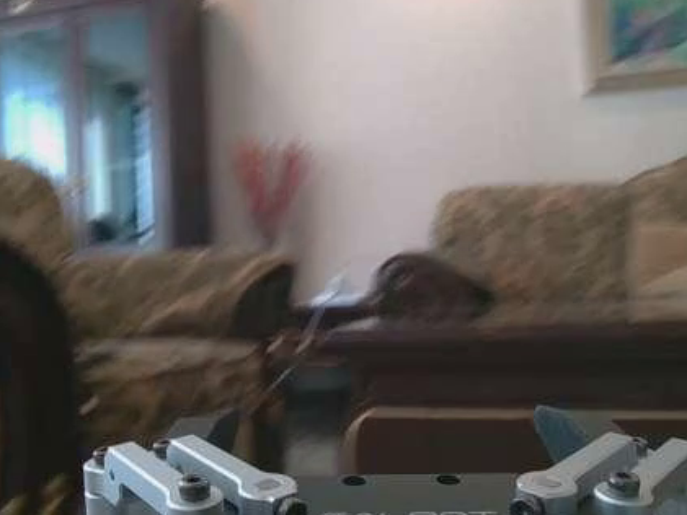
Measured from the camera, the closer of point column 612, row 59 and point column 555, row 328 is point column 555, row 328.
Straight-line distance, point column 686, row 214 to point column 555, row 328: 1.93 m.
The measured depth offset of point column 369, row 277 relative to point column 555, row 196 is 0.40 m.
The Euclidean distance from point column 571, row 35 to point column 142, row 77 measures 1.87 m.
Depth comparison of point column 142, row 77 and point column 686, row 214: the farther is point column 142, row 77.
